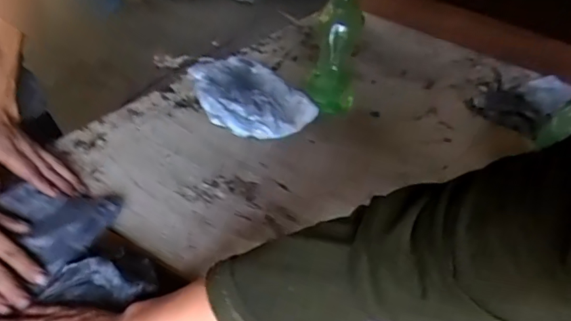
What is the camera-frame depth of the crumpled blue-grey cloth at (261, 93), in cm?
74.3
